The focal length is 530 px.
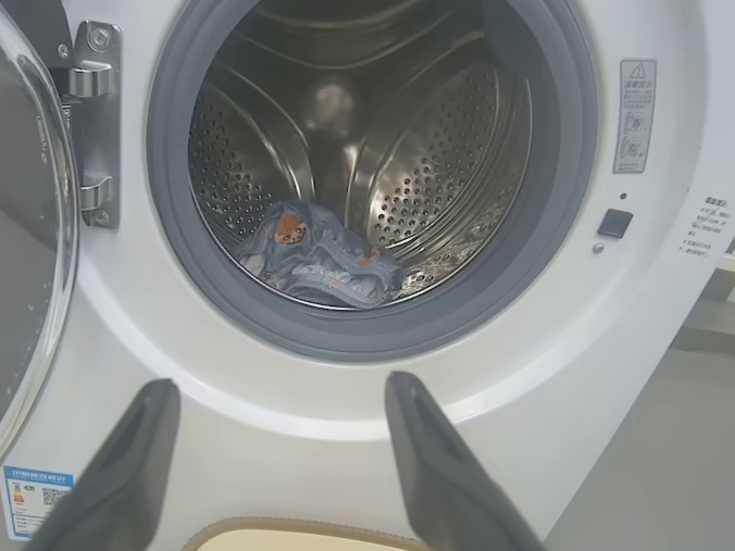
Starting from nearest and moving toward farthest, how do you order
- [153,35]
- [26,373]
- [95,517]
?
[95,517], [26,373], [153,35]

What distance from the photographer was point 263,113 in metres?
0.703

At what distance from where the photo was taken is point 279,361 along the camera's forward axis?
45.9cm

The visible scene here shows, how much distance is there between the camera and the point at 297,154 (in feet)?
2.381

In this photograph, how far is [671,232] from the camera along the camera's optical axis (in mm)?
440

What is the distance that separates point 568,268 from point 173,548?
1.555ft

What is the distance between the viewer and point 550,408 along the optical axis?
1.636 feet

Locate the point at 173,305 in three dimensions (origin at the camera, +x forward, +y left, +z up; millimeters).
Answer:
(420, 158, -25)

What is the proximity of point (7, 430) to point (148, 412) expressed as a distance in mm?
181

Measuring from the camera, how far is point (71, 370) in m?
0.406

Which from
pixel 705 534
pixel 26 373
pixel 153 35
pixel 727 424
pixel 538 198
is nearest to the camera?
pixel 26 373

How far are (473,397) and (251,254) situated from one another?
0.277 m

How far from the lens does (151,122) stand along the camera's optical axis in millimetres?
361

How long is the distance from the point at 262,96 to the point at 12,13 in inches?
18.14

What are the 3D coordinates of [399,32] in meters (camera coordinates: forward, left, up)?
(0.689, -0.037, 0.295)

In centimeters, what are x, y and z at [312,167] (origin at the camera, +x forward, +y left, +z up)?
(73.6, 7.5, 14.4)

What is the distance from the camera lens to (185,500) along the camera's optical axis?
486 millimetres

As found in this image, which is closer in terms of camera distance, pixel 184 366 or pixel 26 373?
pixel 26 373

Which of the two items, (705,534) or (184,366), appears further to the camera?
(705,534)

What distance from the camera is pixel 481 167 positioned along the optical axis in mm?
773

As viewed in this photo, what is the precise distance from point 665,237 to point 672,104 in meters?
0.097

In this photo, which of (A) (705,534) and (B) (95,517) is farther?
(A) (705,534)

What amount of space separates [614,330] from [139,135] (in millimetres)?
408
